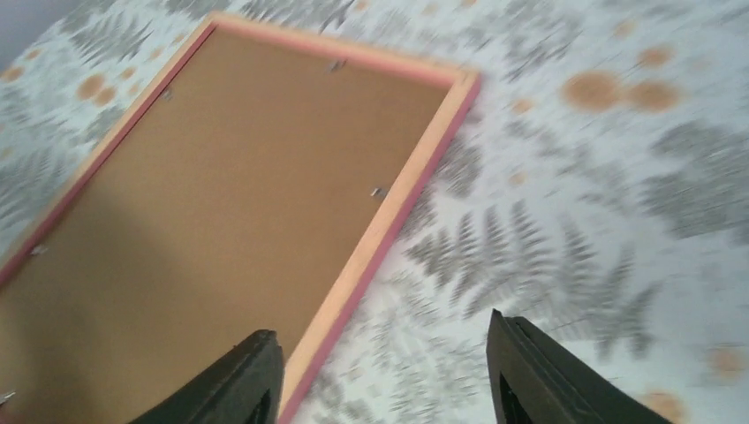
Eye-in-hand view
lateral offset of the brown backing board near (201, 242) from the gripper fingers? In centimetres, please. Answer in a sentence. Compared with the fingertips, the brown backing board near (201, 242) sits off to the side by 15.9 centimetres to the left.
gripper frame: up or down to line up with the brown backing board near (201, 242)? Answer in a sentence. To aim directly at the brown backing board near (201, 242), the end effector must shift, in its own frame, down.
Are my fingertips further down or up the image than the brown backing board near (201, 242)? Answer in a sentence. In the image, the fingertips appear further down.
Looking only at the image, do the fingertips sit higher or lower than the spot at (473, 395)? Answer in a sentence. In the image, the fingertips appear higher than the spot at (473, 395).
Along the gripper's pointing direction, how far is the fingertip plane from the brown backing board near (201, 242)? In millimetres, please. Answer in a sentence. For the fingertips to be even with the brown backing board near (201, 242), the arm must advance 210 millimetres.
